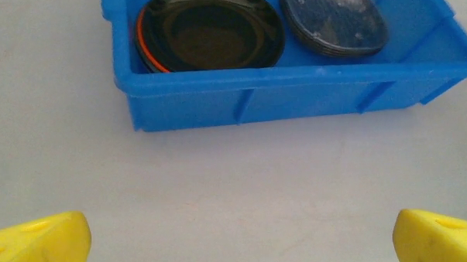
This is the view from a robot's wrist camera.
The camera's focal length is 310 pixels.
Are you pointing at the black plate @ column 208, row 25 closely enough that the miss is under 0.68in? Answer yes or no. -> no
